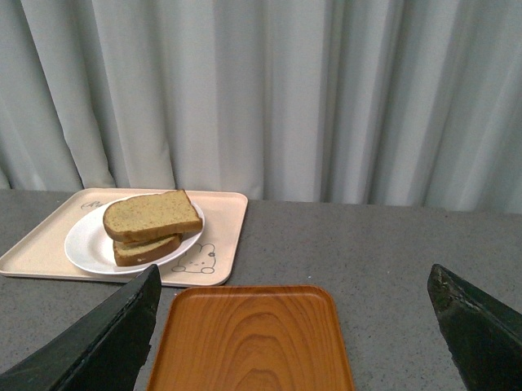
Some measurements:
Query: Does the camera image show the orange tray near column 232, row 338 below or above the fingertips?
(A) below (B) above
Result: A
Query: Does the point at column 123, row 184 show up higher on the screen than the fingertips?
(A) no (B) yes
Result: B
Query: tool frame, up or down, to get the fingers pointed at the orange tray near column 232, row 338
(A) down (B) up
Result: A
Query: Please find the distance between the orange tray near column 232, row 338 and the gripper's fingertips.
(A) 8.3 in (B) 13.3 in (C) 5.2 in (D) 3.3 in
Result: B
